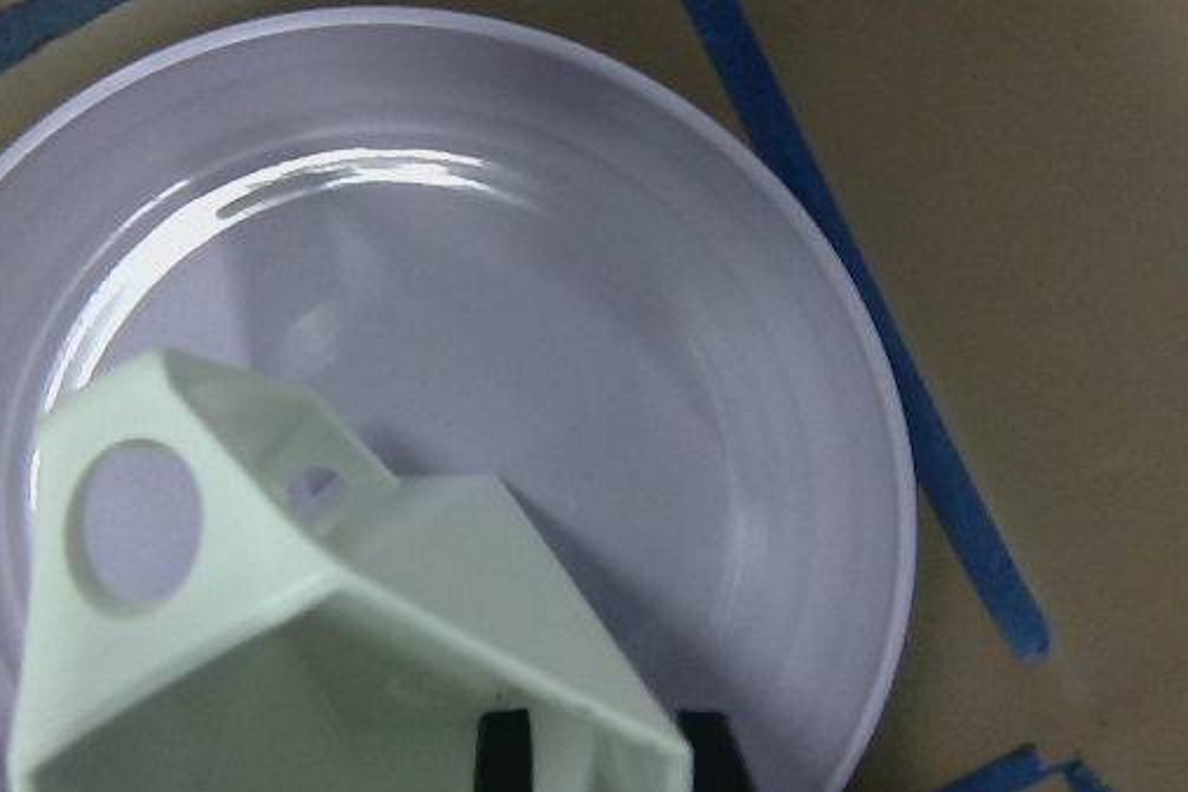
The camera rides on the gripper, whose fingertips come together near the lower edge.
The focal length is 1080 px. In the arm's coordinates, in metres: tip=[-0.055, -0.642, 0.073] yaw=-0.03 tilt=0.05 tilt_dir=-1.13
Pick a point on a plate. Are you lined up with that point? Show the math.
Plate: pixel (446, 221)
Spot straight below the gripper: (617, 768)
Error right in the picture ≈ -0.027 m
Error up in the picture ≈ 0.080 m
Picture right, in the arm's axes = (cos(yaw), sin(yaw)) = (cos(-0.03), sin(-0.03)) = (1.000, -0.030)
Picture up, in the arm's axes = (-sin(yaw), cos(yaw)) = (0.030, 1.000)
Move = error right × picture right + error up × picture up = -0.027 × (1.000, -0.030) + 0.080 × (0.030, 1.000) = (-0.025, 0.081) m
Target = tip + move = (-0.055, -0.642) + (-0.025, 0.081) = (-0.080, -0.561) m
Distance to move = √((-0.025)² + 0.081²) = 0.085 m
Lined up (within 0.02 m)? 0.085 ≥ 0.02, so no
